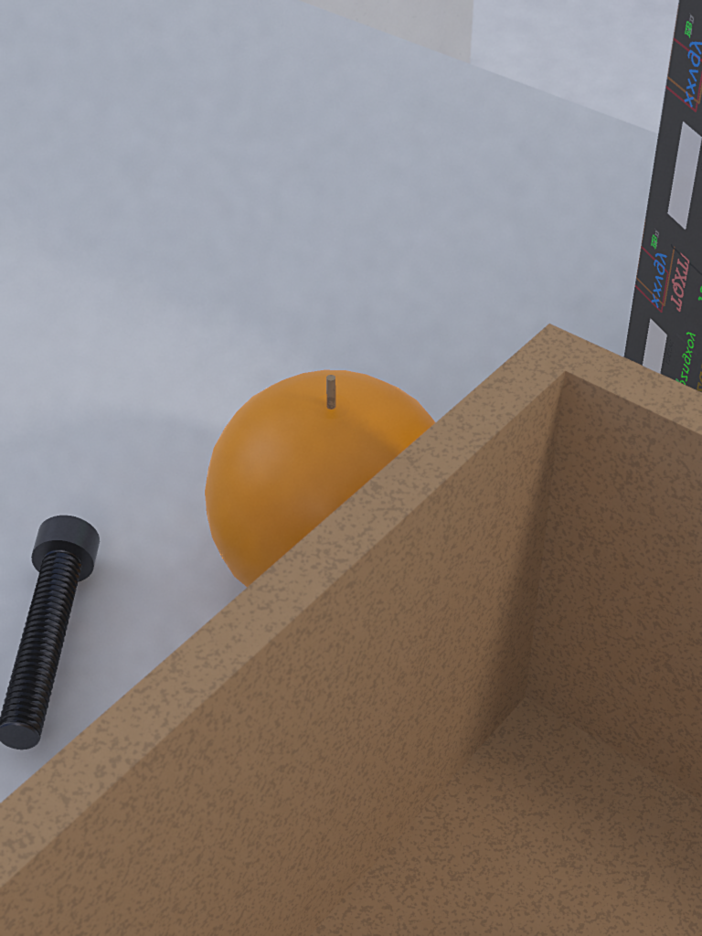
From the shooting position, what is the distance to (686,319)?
457mm

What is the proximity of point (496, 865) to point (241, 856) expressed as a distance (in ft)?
0.299

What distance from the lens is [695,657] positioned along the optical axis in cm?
37.5

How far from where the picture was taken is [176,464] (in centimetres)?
50.3

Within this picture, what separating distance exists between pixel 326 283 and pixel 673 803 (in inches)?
9.83

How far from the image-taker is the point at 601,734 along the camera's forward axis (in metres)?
0.416

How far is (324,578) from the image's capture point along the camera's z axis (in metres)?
0.303

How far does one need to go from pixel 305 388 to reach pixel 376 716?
113 mm

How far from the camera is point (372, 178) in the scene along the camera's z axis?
0.627 metres

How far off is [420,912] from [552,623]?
8.1cm

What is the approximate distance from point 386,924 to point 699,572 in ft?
0.377

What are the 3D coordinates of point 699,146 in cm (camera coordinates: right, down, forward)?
(9.6, -8.8, 42.5)

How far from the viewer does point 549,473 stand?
370 mm

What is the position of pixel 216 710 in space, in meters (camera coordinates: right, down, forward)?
(-0.025, 0.045, 0.286)

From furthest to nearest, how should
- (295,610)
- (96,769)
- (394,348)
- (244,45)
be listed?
(244,45)
(394,348)
(295,610)
(96,769)

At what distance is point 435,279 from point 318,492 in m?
0.189

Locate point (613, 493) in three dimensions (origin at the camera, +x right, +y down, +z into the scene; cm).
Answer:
(6.1, 0.6, 36.1)

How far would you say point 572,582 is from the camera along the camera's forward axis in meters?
0.389

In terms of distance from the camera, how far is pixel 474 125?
0.657 meters

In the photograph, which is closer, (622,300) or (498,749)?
(498,749)

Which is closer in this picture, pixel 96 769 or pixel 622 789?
pixel 96 769

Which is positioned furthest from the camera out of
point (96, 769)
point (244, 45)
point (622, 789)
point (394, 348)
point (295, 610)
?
point (244, 45)

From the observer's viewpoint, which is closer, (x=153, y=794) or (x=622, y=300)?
(x=153, y=794)
